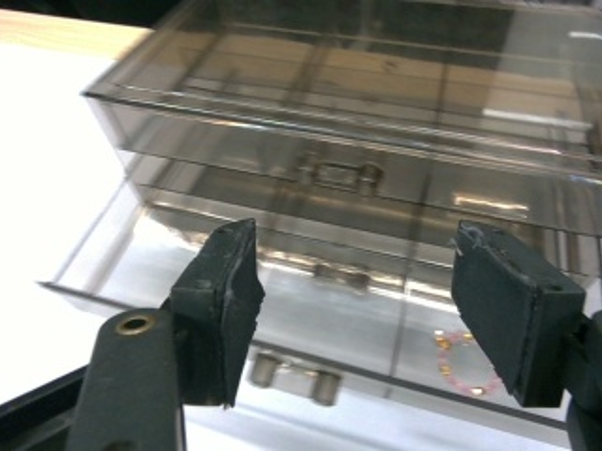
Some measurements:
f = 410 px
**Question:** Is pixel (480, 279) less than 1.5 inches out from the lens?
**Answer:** No

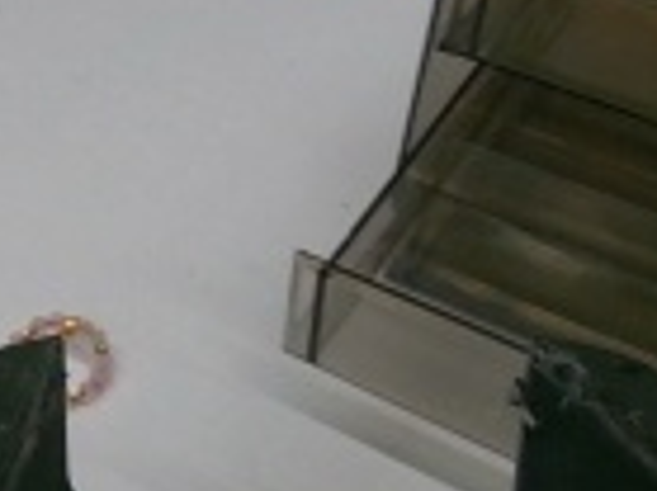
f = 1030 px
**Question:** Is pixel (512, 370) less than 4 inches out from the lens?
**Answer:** No

